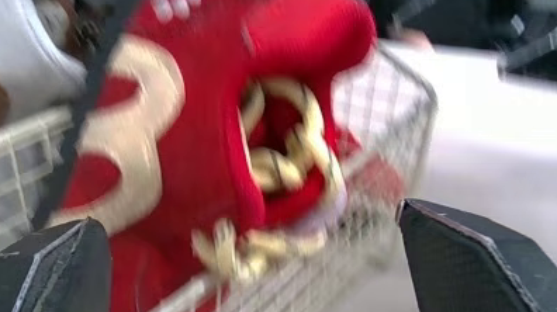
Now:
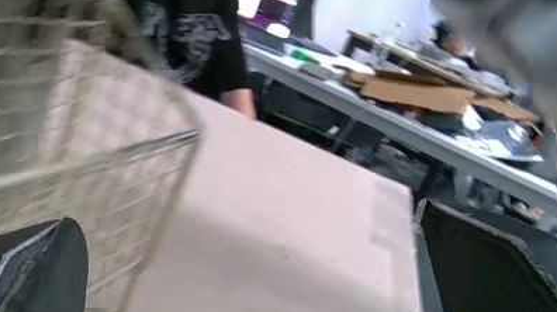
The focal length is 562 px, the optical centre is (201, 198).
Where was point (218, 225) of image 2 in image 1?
[447, 164]
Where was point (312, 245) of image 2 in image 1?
[547, 159]
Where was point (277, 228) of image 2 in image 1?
[505, 152]
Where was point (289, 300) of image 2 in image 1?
[540, 217]
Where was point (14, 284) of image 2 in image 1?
on the gripper
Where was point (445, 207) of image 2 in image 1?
on the gripper
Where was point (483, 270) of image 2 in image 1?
on the gripper
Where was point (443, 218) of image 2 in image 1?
on the gripper
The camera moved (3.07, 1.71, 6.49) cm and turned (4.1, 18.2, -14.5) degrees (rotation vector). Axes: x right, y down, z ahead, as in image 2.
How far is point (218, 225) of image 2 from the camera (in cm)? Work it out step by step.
Same point in image 1: (447, 164)
Lens distortion: small
With the camera's turn undone = (447, 164) rotated by (-4.1, -18.2, 14.5) degrees = (252, 242)
Disparity in x = 252 − 218 = 34 px
Pixels from centre = 252 − 201 = 51 px
Depth = (focal length × move right − pixels from centre × move ahead) ÷ disparity = (562 × 3.07 − 51 × 6.49) ÷ 34 = (1725.34 − 330.99) ÷ 34 = 1394.35 ÷ 34 = 41.0 cm
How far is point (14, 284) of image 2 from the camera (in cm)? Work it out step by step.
Same point in image 1: it moves with the camera, so can't triangulate
Depth ≈ 7.0 cm
